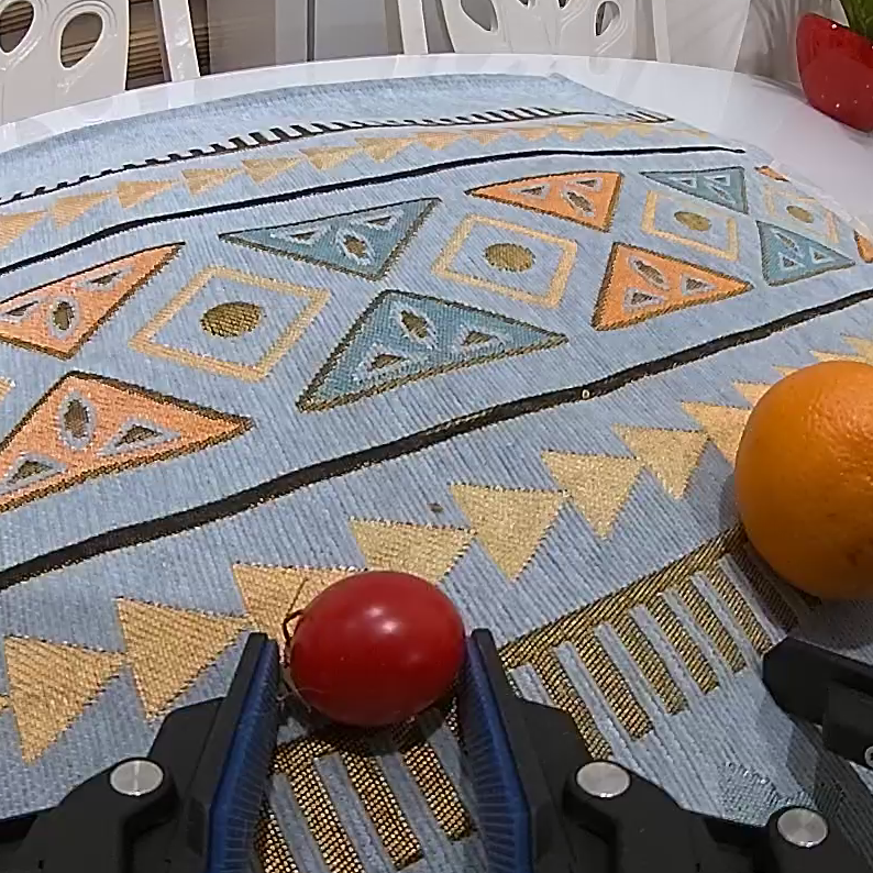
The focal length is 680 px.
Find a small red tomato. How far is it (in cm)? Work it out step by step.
Pixel: (374, 652)
Edge pixels: (288, 649), (463, 649)
Apparent span = 463 − 288 = 175 px
Actual span ≈ 3.0 cm
Distance from the camera = focal length × actual span ÷ apparent span = 680 × 3.0 ÷ 175 = 11.7 cm
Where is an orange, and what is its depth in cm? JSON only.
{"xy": [844, 463], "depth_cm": 11.8}
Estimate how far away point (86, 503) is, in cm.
15.3
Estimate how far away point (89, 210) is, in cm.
23.3
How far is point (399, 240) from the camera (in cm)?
23.0
